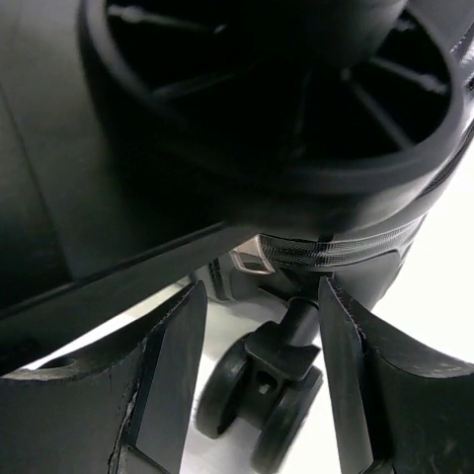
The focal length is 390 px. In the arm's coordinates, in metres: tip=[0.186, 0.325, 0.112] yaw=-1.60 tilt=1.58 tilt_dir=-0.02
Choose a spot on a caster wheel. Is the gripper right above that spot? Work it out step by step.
Caster wheel: at (286, 419)
Spot straight below the gripper: (261, 338)
Offset right in the picture ≈ 0.011 m
Offset up in the picture ≈ -0.032 m
Picture right, in the arm's axes = (cos(yaw), sin(yaw)) = (cos(-1.60), sin(-1.60)) = (-0.029, -1.000)
Picture up, in the arm's axes = (-sin(yaw), cos(yaw)) = (1.000, -0.029)
Move = offset right · picture right + offset up · picture up = 0.011 · (-0.029, -1.000) + (-0.032) · (1.000, -0.029) = (-0.032, -0.010) m
Goal = tip + move = (0.186, 0.325) + (-0.032, -0.010) = (0.154, 0.315) m
Distance to move = √((-0.032)² + (-0.010)²) = 0.034 m
Lined up (within 0.02 m)? 0.034 ≥ 0.02, so no
